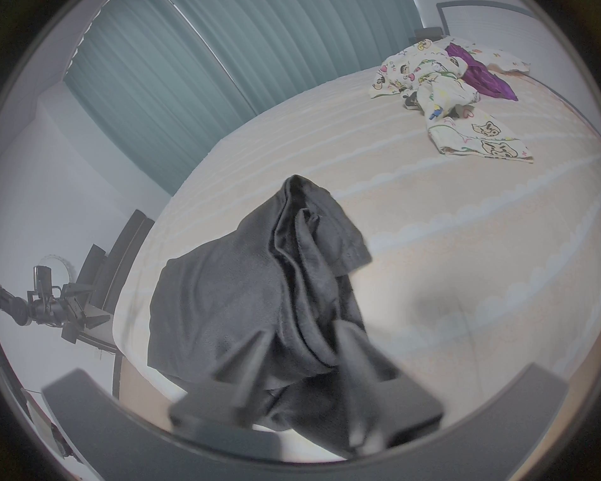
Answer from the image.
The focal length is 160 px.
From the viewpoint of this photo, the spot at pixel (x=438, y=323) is 3.0 in away.
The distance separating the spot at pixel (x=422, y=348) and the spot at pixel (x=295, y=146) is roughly 14.1 in.
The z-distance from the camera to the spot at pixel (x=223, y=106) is 45.0 in.
